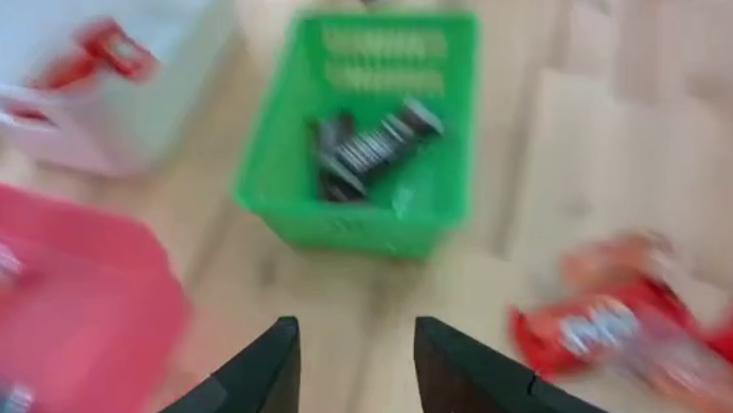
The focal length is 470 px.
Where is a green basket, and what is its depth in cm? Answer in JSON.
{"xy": [367, 61], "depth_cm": 30.8}
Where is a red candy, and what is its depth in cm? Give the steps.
Pixel: (568, 331)
Edge pixels: (518, 345), (683, 305)
Apparent size = √((683 - 518)² + (345 - 305)²) = 170 px
Actual size ≈ 8.0 cm
Depth = focal length · actual size / apparent size = 470 · 8.0 / 170 = 22.1 cm
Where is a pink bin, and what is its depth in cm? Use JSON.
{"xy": [79, 338], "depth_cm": 26.6}
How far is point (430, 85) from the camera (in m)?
0.308
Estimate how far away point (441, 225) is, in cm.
20.6
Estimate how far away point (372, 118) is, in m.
0.315
